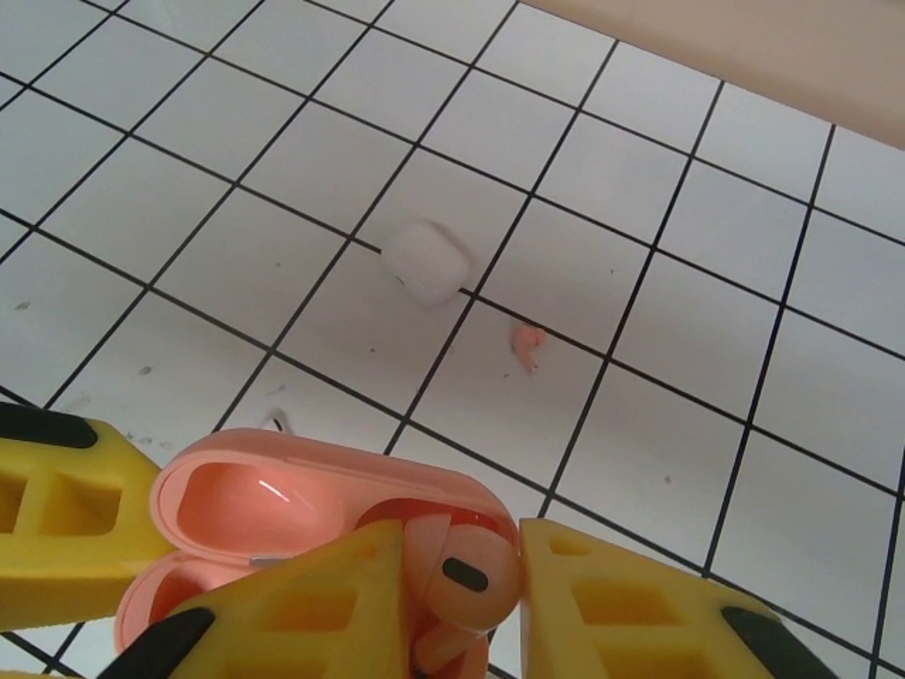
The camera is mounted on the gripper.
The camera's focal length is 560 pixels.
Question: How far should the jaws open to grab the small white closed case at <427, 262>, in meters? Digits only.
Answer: 0.06

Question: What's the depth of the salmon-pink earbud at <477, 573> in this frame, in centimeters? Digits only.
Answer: 8

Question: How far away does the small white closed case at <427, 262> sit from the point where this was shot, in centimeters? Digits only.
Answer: 38

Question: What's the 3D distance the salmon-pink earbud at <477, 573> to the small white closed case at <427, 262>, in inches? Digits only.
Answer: 12

